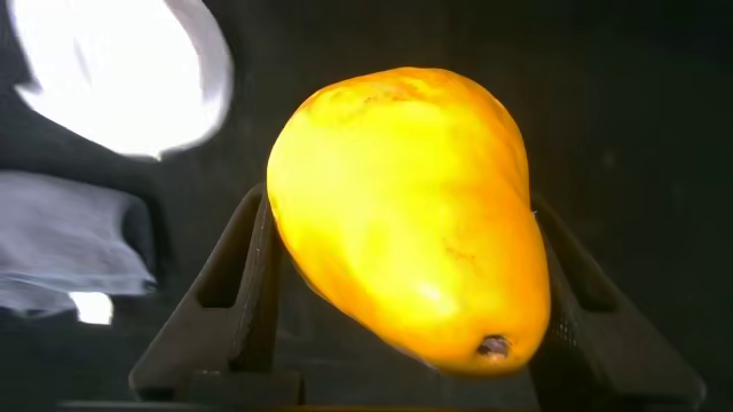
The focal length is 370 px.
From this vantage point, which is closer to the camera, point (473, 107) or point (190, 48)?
point (473, 107)

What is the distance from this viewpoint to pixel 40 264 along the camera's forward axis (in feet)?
0.903

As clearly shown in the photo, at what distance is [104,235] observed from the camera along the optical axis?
0.260m

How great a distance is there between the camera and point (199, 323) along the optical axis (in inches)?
2.92

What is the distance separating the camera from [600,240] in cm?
22.9

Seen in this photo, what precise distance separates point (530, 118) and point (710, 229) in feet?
0.419

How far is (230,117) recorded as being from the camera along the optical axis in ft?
0.757

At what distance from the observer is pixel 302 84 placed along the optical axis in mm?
216

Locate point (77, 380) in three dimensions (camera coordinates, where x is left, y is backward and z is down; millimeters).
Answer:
(287, -368, 171)

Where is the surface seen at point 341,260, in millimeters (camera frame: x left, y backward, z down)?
(5, -78, 11)

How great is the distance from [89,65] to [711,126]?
329mm

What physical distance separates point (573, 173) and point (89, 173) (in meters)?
0.322

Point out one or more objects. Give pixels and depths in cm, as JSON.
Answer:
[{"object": "pear", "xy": [401, 218], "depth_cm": 7.1}]

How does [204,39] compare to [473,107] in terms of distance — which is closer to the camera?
[473,107]

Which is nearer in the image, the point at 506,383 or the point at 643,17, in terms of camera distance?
the point at 643,17

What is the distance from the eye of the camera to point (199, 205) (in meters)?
0.261

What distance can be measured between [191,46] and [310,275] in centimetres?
15.5

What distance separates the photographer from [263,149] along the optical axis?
0.237 m
